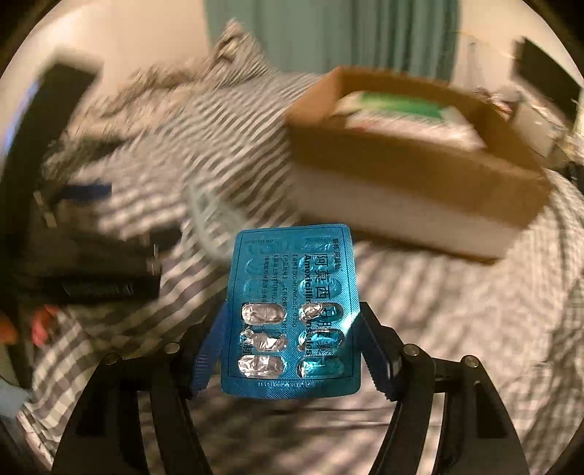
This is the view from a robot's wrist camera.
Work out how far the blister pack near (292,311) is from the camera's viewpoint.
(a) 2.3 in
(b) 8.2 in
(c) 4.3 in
(c)
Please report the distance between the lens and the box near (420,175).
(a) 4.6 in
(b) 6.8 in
(a)
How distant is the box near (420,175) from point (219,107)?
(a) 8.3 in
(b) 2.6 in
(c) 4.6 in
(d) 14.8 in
(d)
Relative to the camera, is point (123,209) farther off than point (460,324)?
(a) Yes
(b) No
(a)
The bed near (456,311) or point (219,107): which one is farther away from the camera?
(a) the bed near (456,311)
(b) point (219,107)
(b)
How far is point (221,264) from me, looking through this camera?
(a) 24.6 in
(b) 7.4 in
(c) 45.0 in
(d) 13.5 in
(b)
